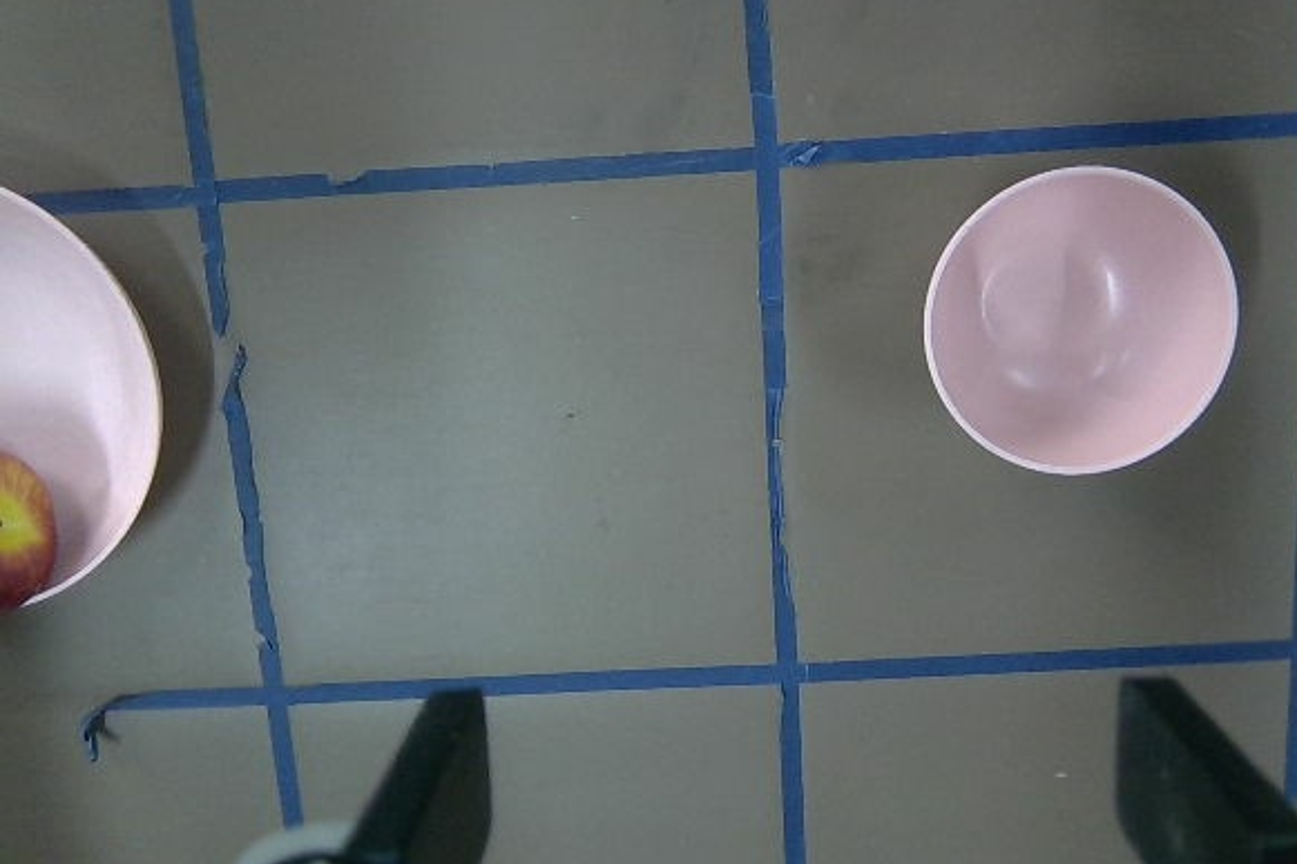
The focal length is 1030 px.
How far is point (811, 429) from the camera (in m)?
0.466
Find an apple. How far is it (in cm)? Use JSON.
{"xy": [27, 514], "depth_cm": 46.1}
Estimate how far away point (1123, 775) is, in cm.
14.4
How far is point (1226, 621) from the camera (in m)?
0.479
